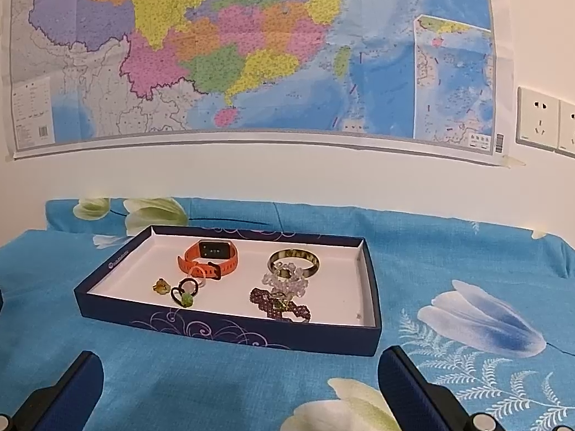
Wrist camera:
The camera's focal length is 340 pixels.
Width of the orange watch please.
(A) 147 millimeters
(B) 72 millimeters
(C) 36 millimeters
(B) 72 millimeters

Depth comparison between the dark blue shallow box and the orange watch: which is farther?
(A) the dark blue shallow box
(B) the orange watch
(B) the orange watch

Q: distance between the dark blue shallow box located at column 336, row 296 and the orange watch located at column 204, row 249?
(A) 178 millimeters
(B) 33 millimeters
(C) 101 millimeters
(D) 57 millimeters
(A) 178 millimeters

